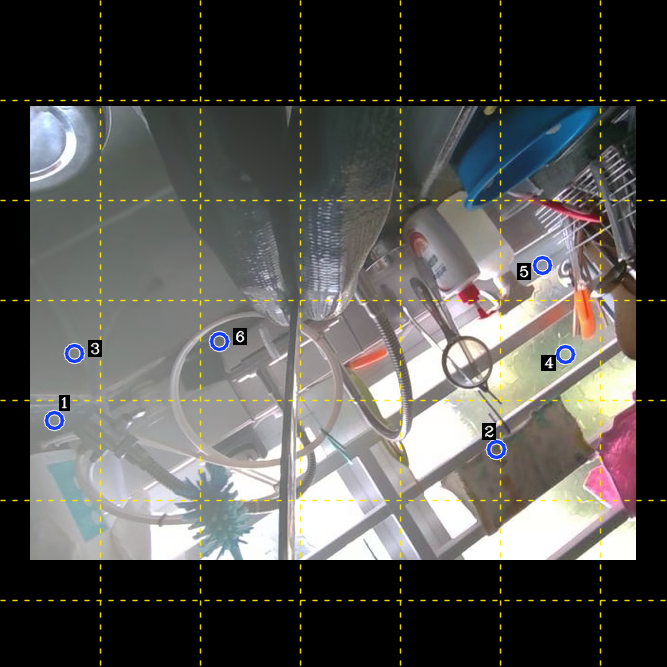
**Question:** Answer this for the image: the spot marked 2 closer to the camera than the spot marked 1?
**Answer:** No.

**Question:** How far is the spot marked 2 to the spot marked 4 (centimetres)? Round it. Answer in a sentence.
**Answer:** The segment joining the spot marked 2 and the spot marked 4 has a length of 21 cm.

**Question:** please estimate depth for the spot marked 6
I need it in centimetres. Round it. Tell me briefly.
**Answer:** The spot marked 6 sits 56 cm from the camera.

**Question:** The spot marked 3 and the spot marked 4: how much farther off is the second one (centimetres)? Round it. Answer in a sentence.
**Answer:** The depth of the spot marked 4 exceeds that of the spot marked 3 by 14 cm.

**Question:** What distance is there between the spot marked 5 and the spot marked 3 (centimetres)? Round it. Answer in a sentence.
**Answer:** The direct distance between the spot marked 5 and the spot marked 3 works out to 73 cm.

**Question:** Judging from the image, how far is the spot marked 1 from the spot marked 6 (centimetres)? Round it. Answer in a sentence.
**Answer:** Measured in 3D, the distance from the spot marked 1 to the spot marked 6 is 23 cm.

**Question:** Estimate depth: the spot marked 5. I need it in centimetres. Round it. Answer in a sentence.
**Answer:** The range from the camera to the spot marked 5 is 63 cm.

